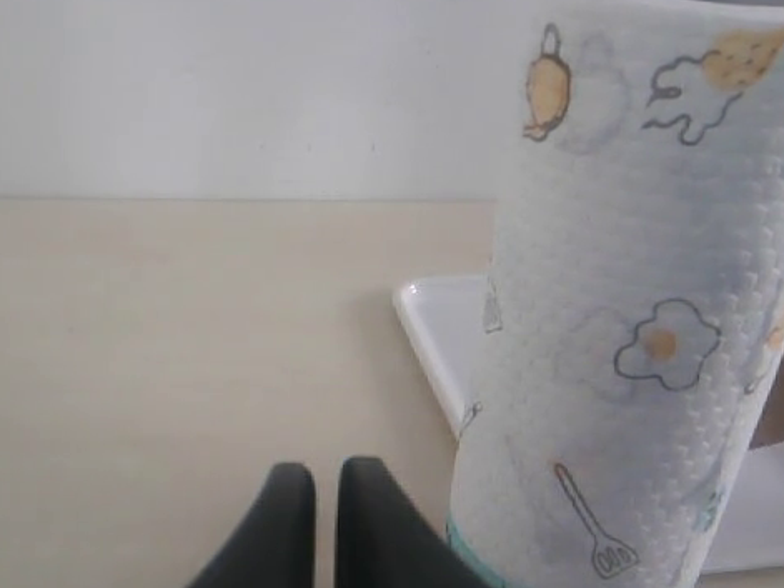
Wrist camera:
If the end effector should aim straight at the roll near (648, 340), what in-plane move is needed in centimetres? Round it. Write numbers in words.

right by seven centimetres / up by zero centimetres

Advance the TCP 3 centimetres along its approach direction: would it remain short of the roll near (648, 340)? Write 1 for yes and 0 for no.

1

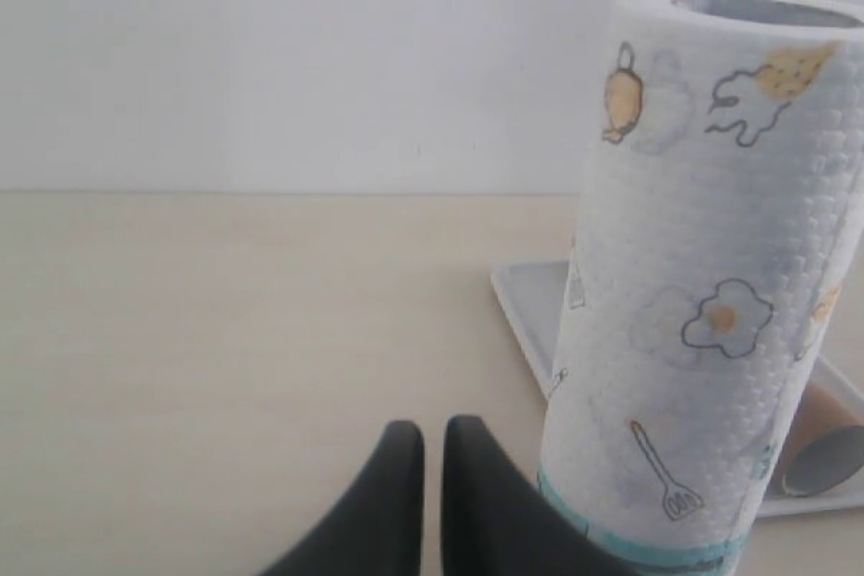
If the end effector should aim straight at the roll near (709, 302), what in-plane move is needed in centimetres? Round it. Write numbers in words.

right by seven centimetres / up by one centimetre

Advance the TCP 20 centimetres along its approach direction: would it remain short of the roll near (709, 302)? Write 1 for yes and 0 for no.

0

